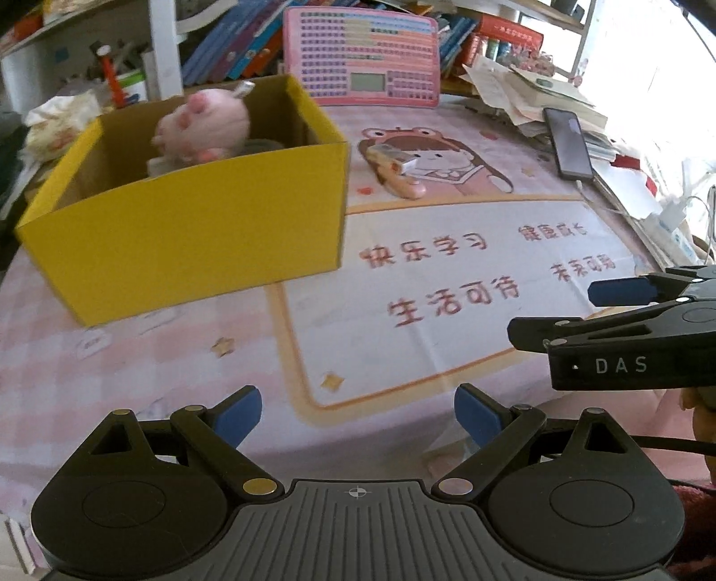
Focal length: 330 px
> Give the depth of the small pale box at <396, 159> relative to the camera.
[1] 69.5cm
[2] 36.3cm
2
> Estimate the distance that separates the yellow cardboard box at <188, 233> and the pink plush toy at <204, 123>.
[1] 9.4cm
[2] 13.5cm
2
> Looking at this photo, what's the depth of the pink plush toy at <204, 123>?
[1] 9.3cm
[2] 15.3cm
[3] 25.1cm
3
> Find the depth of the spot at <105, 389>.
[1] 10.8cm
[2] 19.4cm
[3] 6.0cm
2
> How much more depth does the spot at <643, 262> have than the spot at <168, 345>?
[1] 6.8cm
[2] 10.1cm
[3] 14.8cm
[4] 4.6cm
3
